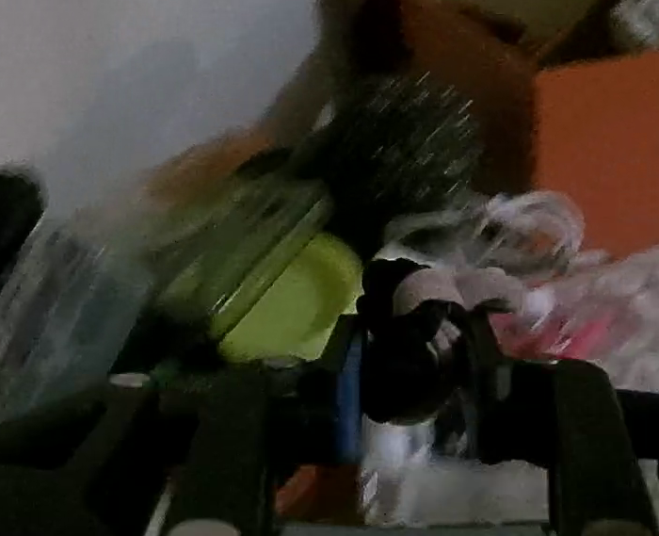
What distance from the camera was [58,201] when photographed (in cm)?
42.7

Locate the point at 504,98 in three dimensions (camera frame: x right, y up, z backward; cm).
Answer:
(7.4, 7.1, -28.7)

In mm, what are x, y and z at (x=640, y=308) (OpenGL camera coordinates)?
(133, -20, -285)

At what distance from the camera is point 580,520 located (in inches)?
2.54

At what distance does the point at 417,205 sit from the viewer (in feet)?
0.930

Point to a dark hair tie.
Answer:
(406, 352)

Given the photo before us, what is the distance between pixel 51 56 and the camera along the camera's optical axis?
1.264 feet

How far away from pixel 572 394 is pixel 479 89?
239mm

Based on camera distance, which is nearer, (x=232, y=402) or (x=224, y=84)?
(x=232, y=402)

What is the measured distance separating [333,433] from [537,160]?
204 millimetres

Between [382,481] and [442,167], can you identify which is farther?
[442,167]

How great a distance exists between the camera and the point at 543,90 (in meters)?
0.259

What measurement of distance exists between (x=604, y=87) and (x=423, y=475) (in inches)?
6.70

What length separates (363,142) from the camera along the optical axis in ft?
0.950

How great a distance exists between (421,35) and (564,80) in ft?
0.437

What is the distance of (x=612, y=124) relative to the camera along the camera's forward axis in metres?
0.274

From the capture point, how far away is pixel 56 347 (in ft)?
0.716

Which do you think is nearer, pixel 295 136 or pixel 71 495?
pixel 71 495
